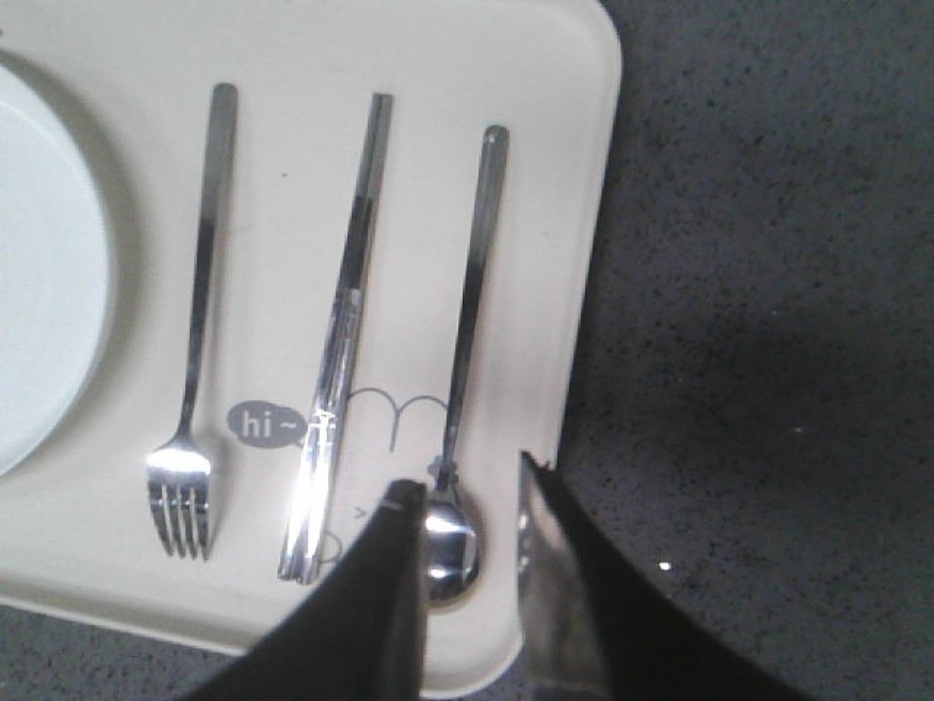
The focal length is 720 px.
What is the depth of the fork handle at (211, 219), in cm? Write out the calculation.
Actual size ≈ 13.7 cm
Edges: (188, 431), (226, 83)
Size in the image = √((226 - 188)² + (431 - 83)²) = 350 px
Distance from the camera = focal length × actual size / size in the image = 720 × 13.7 / 350 = 28.2 cm
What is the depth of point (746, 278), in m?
0.27
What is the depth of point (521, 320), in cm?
27.4
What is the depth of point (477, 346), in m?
0.28
